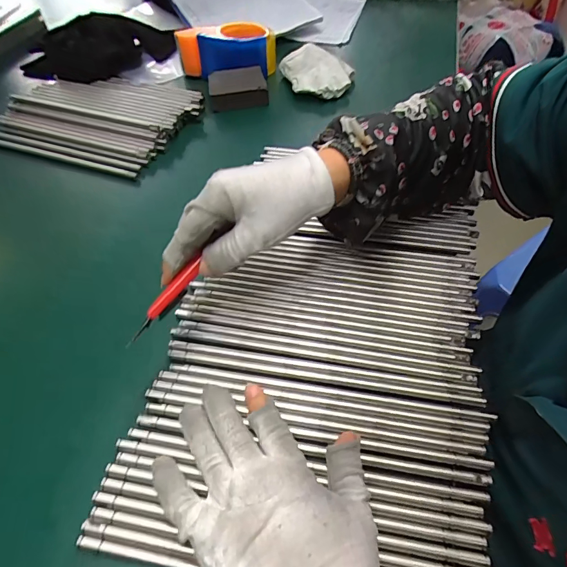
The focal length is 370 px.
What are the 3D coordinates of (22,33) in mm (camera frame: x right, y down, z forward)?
(-493, -472, 697)

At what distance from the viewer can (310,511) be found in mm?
209

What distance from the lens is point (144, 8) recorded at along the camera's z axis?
0.730 metres

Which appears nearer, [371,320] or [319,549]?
[319,549]

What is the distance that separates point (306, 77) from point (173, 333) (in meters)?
0.416

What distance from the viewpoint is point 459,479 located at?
0.795ft

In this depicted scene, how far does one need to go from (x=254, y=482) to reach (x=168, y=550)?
0.067 m

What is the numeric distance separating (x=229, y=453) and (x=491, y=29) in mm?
1490

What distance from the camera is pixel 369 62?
2.003 feet

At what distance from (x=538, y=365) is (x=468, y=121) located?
0.186m

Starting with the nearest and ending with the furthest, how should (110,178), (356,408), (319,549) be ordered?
1. (319,549)
2. (356,408)
3. (110,178)

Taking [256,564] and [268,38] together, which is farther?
[268,38]

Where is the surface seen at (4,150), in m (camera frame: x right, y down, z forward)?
(-0.364, -0.174, 0.482)

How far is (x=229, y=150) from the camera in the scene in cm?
52.4

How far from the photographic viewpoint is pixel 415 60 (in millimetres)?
620

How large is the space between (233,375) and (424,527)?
16.1 cm

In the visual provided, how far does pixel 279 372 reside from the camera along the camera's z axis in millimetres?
291

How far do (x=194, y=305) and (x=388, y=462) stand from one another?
198mm

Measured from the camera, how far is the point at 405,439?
0.259 m

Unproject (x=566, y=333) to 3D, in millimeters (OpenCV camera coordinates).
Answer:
(160, 28, 209)

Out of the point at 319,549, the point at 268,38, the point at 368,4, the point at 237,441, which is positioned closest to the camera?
the point at 319,549

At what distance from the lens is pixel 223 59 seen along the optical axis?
0.566 meters
